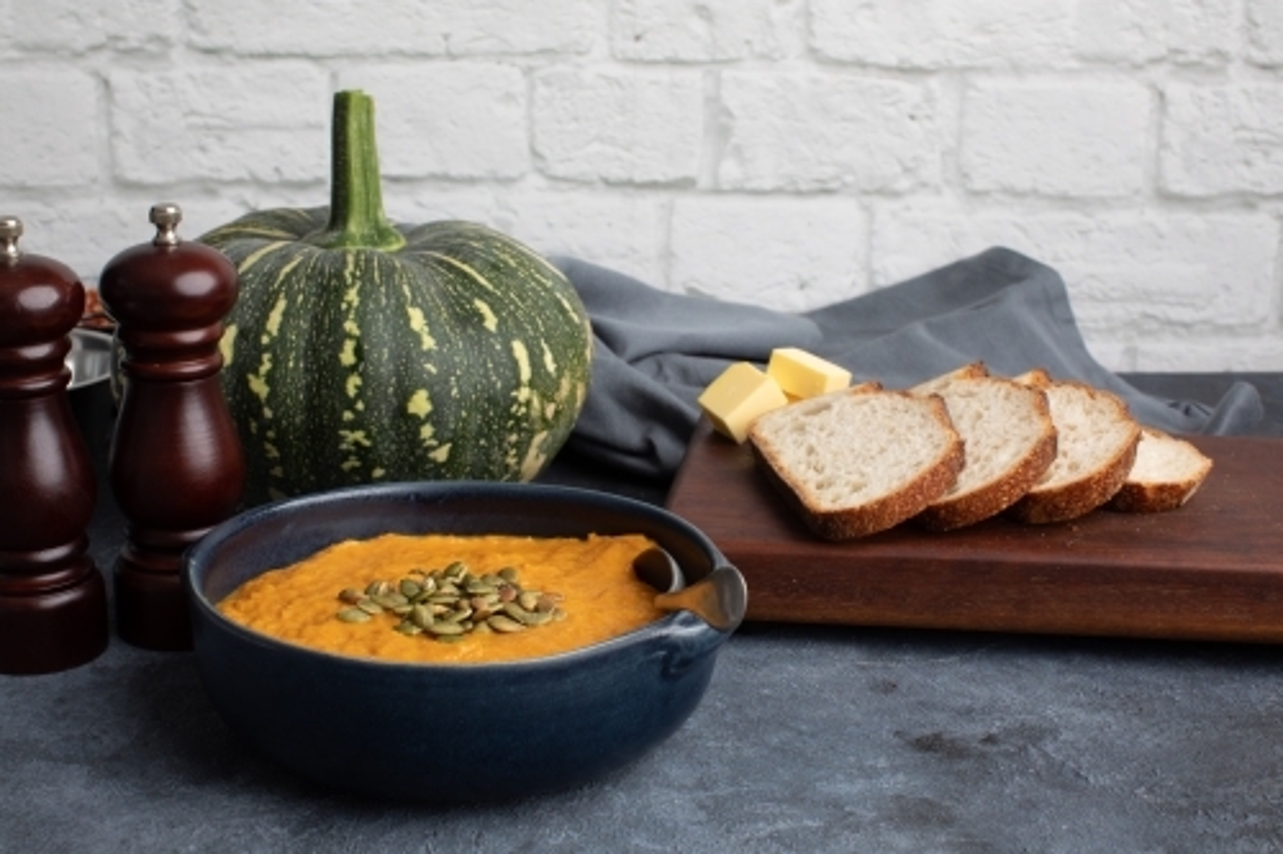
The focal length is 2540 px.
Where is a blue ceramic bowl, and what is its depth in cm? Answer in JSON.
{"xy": [445, 698], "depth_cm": 84.1}
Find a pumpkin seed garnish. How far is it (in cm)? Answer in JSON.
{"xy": [452, 603], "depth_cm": 90.3}
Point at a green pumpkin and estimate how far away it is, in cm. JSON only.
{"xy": [391, 339], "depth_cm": 107.9}
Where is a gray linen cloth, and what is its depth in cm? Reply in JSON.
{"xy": [848, 337], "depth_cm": 144.5}
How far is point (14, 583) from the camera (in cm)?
96.9
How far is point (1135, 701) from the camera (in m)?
0.982
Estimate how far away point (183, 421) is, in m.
0.976
